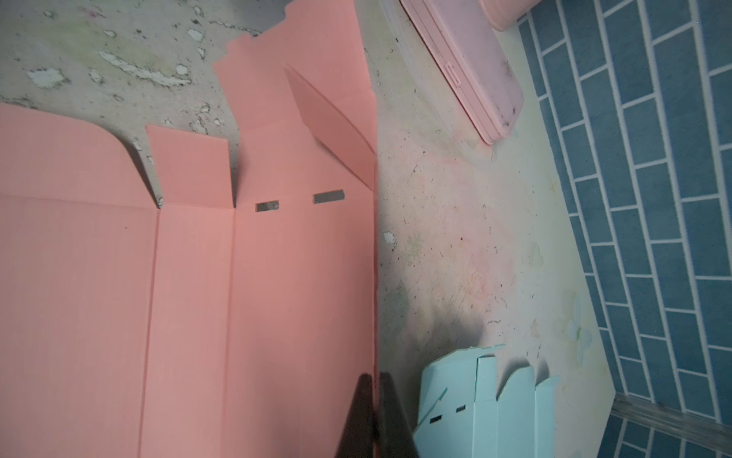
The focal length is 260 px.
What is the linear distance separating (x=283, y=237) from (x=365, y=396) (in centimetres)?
9.2

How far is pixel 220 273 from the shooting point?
0.154 m

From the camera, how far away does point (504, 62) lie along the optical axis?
330mm

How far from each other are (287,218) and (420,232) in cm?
15.6

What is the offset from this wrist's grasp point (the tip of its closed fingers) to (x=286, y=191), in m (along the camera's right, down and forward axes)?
(-0.048, -0.076, 0.053)

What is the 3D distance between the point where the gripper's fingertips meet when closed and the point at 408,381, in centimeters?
17.0

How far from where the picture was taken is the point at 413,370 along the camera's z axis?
247 mm

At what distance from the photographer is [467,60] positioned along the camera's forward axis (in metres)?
0.286

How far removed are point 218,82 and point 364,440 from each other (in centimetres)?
20.3

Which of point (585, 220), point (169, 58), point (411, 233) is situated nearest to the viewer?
point (169, 58)

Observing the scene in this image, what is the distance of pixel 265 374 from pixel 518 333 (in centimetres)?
34.3

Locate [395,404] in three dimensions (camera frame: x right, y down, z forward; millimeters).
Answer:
(7, 46, 77)

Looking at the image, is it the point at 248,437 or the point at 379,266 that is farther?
the point at 379,266

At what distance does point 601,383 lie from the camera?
1.711ft

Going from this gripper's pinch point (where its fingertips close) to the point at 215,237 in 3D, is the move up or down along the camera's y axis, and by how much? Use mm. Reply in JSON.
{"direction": "up", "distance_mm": 51}

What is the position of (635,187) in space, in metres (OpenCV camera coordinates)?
(0.439, -0.083, 0.430)

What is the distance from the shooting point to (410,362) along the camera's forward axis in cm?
24.5

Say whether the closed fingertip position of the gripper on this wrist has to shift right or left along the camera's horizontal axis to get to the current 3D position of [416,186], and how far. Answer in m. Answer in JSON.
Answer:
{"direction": "right", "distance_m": 0.047}

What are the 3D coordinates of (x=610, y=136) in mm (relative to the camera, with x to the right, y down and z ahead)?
(394, -161, 427)

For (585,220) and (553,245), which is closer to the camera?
(553,245)

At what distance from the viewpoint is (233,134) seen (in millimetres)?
175

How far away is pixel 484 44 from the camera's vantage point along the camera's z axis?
0.306 meters

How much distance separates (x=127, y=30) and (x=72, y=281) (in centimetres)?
13.3

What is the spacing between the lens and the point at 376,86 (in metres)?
0.248

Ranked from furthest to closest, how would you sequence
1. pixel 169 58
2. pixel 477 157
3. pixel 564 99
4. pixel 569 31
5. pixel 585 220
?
pixel 585 220 → pixel 564 99 → pixel 569 31 → pixel 477 157 → pixel 169 58

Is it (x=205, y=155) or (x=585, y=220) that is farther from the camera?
(x=585, y=220)

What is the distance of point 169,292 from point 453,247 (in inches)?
10.08
